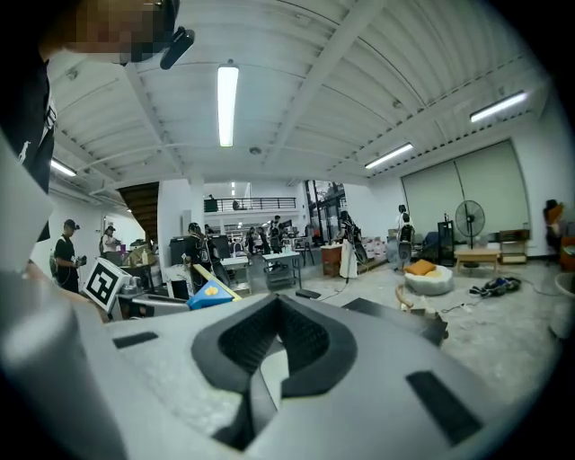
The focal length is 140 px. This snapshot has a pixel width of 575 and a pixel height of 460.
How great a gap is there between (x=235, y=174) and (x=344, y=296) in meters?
3.360

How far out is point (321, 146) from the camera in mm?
2513

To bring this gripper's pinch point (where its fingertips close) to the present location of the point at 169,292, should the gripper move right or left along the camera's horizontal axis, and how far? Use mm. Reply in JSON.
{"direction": "left", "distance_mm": 1869}

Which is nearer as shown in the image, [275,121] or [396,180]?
[275,121]

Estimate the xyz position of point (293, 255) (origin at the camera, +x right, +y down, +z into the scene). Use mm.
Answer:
(245, 531, 2668)

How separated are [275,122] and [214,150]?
4.165ft

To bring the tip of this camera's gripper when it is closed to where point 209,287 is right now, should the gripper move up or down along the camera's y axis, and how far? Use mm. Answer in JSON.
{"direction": "down", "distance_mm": 63}

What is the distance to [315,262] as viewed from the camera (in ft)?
12.171

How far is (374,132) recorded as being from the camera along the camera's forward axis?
1.946 meters

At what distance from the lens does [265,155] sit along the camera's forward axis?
2.687m

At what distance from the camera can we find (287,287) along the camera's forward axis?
2.800m

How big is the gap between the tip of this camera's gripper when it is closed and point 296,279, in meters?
3.143

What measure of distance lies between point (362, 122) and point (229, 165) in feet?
8.985

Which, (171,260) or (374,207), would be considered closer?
(171,260)

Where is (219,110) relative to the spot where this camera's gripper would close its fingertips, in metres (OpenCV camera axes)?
(-0.653, -1.337, 1.004)

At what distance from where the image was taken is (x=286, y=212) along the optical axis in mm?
4898

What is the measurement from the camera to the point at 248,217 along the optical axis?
4.641 metres

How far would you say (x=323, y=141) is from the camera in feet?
7.633

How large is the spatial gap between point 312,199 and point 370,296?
395.3 centimetres

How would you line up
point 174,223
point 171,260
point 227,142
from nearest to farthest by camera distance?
point 227,142 < point 171,260 < point 174,223

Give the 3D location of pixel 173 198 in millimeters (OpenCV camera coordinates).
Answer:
(-2805, -812, 2978)

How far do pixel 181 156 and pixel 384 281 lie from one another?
4806 mm

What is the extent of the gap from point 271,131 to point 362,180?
3699mm

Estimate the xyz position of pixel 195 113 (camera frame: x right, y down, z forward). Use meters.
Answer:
(-1.166, -1.576, 1.330)

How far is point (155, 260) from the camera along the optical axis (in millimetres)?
2474

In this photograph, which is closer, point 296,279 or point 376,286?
point 376,286

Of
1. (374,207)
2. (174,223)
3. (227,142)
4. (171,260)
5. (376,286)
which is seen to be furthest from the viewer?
(374,207)
